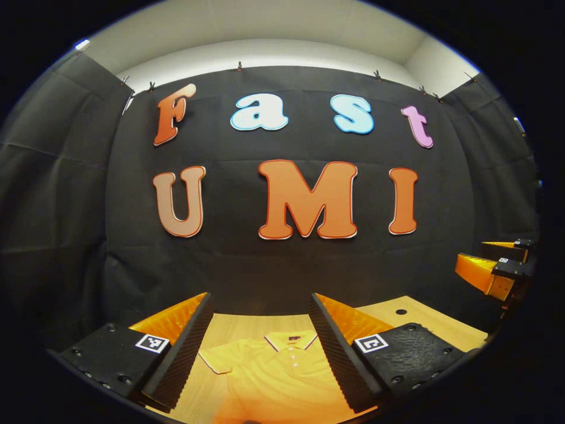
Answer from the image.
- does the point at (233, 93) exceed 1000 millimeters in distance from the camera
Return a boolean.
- false
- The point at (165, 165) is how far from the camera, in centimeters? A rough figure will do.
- around 67 centimeters
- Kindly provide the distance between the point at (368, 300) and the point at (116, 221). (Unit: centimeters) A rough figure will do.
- around 123 centimeters
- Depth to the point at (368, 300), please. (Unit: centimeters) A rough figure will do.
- around 69 centimeters
